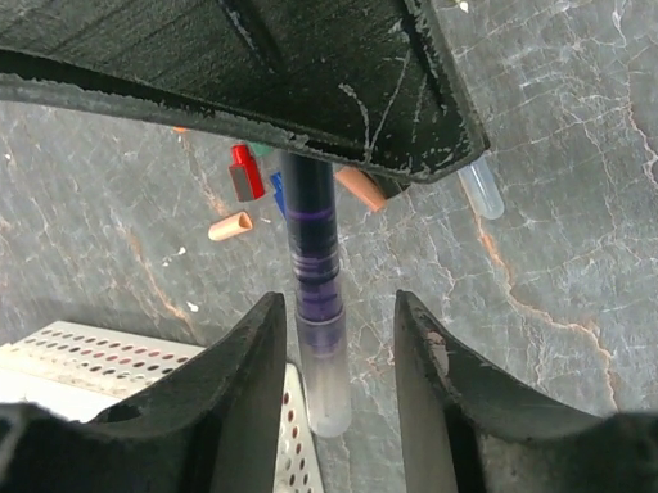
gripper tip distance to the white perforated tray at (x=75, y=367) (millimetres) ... 350
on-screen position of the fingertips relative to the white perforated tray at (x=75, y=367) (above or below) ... above
